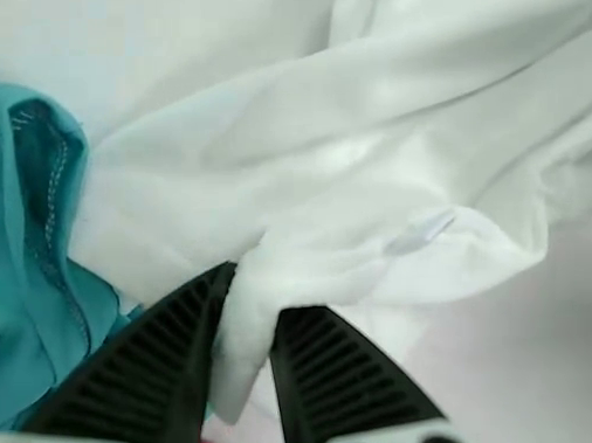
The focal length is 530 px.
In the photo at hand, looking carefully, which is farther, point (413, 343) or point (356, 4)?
point (413, 343)

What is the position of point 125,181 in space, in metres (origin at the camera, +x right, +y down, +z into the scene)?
(-0.054, -0.013, 0.165)

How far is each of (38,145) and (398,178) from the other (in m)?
0.108

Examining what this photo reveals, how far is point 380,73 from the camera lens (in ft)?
0.493

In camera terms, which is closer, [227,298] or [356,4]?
[227,298]

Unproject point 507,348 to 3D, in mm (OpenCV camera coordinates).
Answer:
(81, 49, 209)

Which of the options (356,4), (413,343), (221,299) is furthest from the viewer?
(413,343)

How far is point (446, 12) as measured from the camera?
146 mm

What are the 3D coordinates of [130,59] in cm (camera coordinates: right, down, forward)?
(-5.0, -4.9, 15.7)

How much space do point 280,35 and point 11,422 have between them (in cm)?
15.7

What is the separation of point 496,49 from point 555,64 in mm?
21

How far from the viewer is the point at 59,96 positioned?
6.35 inches

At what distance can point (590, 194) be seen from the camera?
0.572 feet

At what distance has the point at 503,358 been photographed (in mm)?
211

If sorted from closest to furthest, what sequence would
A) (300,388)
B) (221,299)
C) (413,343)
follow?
(300,388)
(221,299)
(413,343)

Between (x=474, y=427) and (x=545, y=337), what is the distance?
1.96 inches

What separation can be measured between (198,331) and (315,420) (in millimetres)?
31

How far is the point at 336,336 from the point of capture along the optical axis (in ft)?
0.349

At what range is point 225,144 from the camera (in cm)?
15.7

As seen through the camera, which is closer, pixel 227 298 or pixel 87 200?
pixel 227 298

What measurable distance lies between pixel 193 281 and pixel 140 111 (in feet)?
0.227

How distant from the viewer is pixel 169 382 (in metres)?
0.092

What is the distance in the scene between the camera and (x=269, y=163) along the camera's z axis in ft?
0.525
